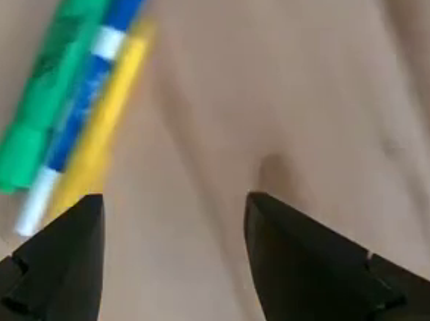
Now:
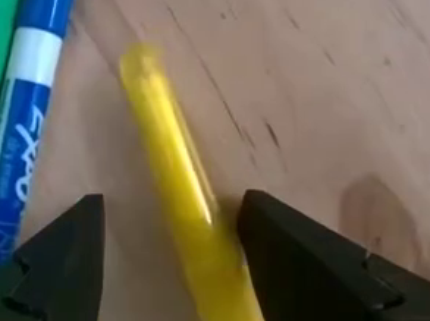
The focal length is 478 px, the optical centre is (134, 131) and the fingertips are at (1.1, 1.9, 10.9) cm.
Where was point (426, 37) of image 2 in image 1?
[325, 83]
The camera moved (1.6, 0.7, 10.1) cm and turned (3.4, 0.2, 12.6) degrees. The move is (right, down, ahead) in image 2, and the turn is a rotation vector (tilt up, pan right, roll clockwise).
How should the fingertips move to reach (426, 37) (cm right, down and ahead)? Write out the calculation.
Match in image 1: (325, 83)
Lens distortion: small
With the camera's turn undone = (325, 83) rotated by (-3.4, -0.2, -12.6) degrees = (310, 71)
Disparity in x = 310 - 426 = -116 px
Pixels from centre = 310 - 134 = 176 px
Depth = (focal length × move right - pixels from centre × move ahead) / disparity = (478 × 1.6 - 176 × 10.1) / (-116) = (764.8 - 1777.6) / (-116) = -1012.8 / (-116) = 8.7 cm
Right of the camera = (x - centre x) × depth / focal length = (426 - 134) × 8.7 / 478 = 5.3 cm
Down from the camera = (y - centre y) × depth / focal length = (37 - 131) × 8.7 / 478 = -1.7 cm
From the fingertips = (right, down, depth) - fingertips = (5.3, -1.7, 8.7) - (1.1, 1.9, 10.9) = (4.2, -3.6, -2.2) cm
Would the fingertips close on that exact spot? no
